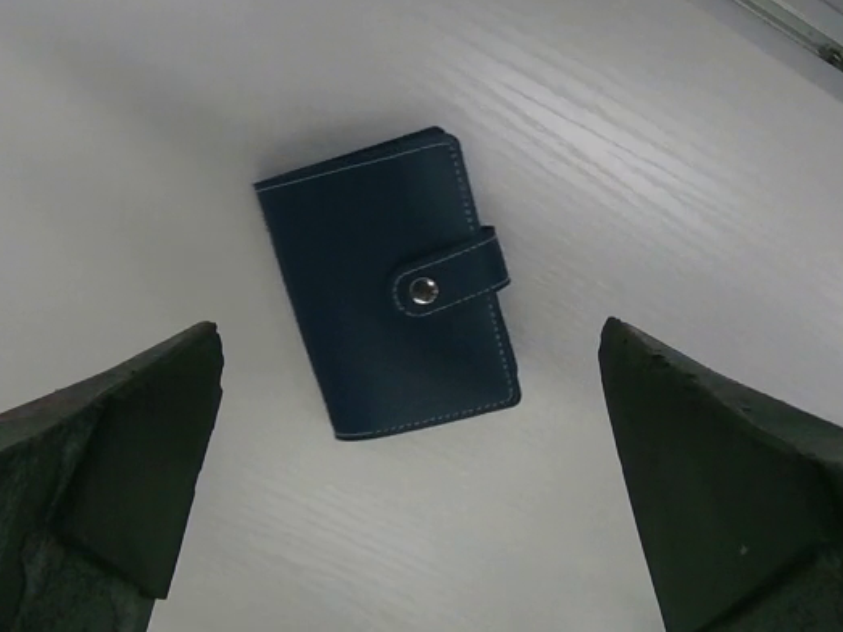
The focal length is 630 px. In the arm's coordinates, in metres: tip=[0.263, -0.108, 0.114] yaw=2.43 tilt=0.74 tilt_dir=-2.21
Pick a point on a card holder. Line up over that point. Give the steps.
Card holder: at (387, 281)
Spot straight below the gripper: (429, 278)
Gap right in the image ≈ -0.015 m
Gap up in the image ≈ -0.002 m
Image right, in the arm's axes = (cos(yaw), sin(yaw)) = (cos(2.43), sin(2.43)) = (-0.757, 0.653)
Image up, in the arm's axes = (-sin(yaw), cos(yaw)) = (-0.653, -0.757)
Move = gap right × image right + gap up × image up = -0.015 × (-0.757, 0.653) + (-0.002) × (-0.653, -0.757) = (0.013, -0.008) m
Goal = tip + move = (0.263, -0.108) + (0.013, -0.008) = (0.276, -0.116) m
Distance to move = √(0.013² + (-0.008)²) = 0.015 m
Lined up to begin with (within 0.02 m)? 0.015 < 0.02, so yes
